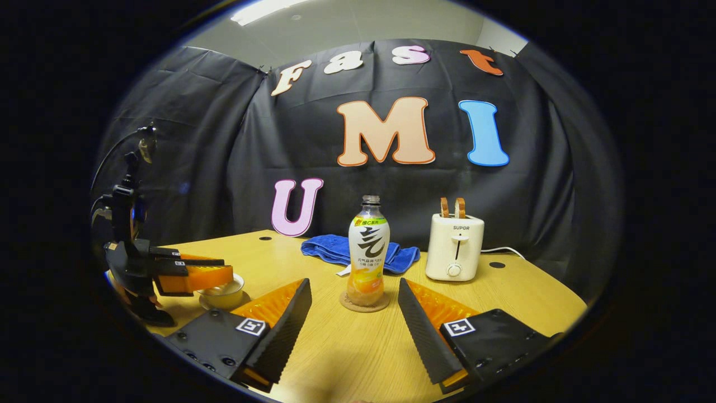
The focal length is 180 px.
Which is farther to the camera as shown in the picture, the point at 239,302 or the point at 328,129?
the point at 328,129

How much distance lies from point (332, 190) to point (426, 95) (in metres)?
0.623

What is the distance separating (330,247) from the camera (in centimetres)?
55.6

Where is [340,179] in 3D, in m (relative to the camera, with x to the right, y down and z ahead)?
(-0.075, -0.128, 0.743)

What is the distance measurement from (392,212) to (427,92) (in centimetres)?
60.3

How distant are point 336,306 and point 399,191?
1.663 feet

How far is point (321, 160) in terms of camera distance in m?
0.771

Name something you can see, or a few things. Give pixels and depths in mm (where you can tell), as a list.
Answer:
- pale teacup (224, 295): 168 mm
- wooden table (347, 358)
- white toaster (453, 246): 355 mm
- folded blue towel (335, 249): 541 mm
- round coaster (365, 305): 272 mm
- water bottle (368, 252)

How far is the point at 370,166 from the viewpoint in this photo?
67.6 centimetres

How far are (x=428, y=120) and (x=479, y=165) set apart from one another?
0.902 feet

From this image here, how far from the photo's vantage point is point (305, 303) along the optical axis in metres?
0.119

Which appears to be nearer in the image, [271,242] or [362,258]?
[362,258]

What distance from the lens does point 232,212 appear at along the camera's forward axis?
2.882 ft

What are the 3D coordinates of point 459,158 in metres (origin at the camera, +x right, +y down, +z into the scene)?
(0.375, -0.202, 0.567)

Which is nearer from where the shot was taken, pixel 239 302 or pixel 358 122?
pixel 239 302

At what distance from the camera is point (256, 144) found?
90.7 cm

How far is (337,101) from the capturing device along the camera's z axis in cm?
69.7

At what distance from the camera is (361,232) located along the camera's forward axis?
10.23 inches
